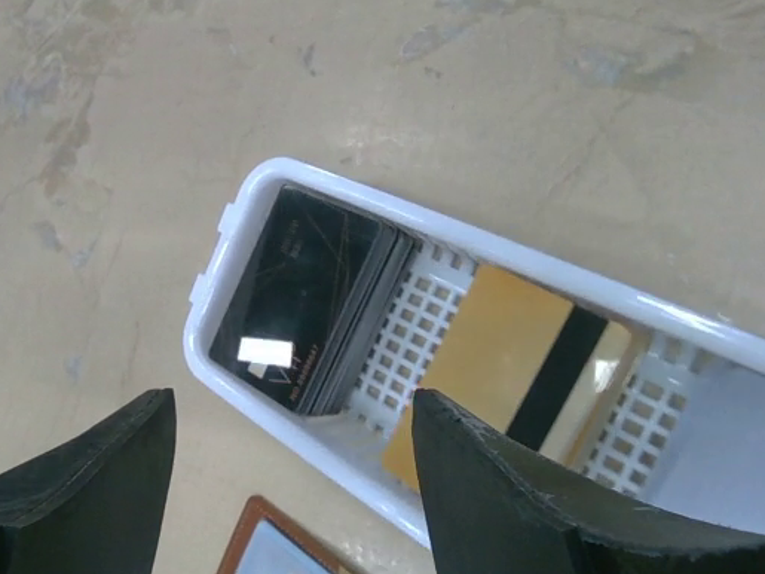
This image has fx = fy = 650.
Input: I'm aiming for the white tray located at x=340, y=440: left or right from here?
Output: Aligning the TCP with the white tray requires a shift to the right.
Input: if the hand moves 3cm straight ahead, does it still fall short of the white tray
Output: Yes
